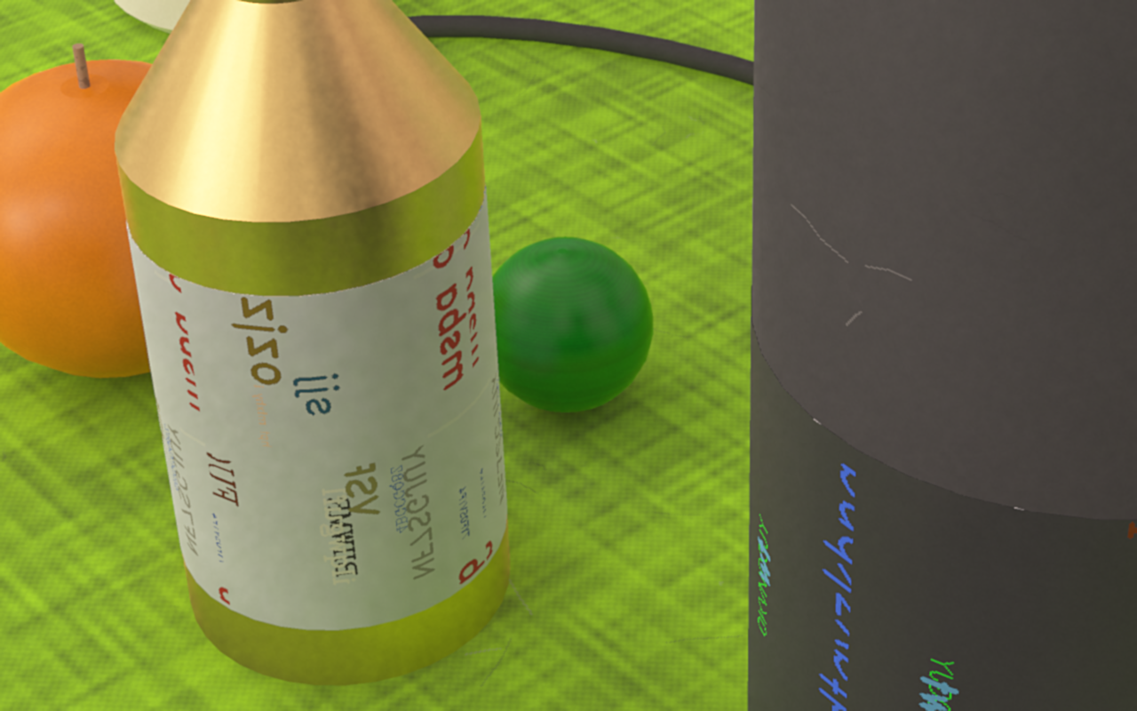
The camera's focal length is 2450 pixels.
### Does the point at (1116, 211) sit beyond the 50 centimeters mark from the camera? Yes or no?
No.

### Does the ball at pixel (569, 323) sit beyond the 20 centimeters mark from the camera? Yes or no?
Yes.

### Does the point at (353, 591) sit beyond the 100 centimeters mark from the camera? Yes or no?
No.

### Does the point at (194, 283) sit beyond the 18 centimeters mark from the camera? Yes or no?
Yes.

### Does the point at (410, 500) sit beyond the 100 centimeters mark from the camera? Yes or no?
No.

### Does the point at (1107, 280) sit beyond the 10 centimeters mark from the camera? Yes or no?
Yes.

